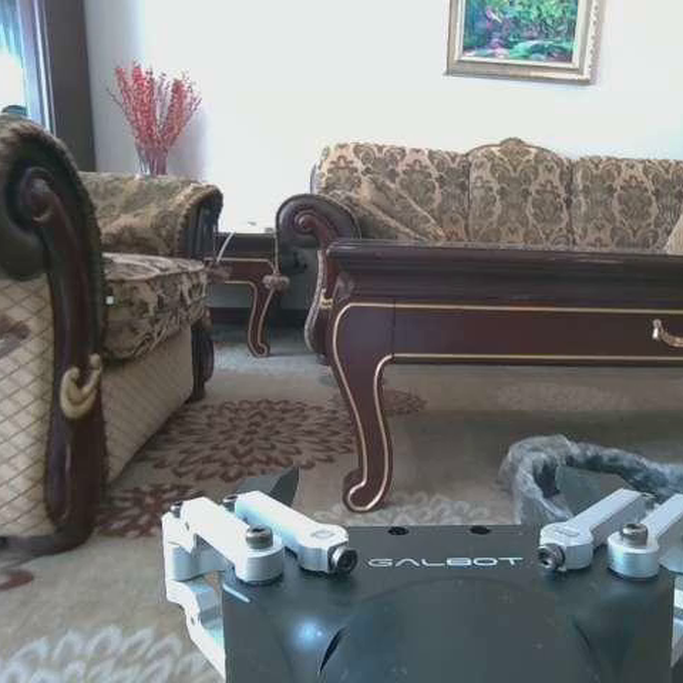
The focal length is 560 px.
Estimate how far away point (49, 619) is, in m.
0.77
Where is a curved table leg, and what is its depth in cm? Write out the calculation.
Location: (362, 352)
Edge pixels: (358, 304), (364, 511)
Size in pixels = √((364 - 358)² + (511 - 304)²) = 207 px
Actual size ≈ 40.6 cm
Depth = focal length · actual size / size in pixels = 560 · 40.6 / 207 = 109.8 cm
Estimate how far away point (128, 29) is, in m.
2.78
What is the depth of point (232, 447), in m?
1.40
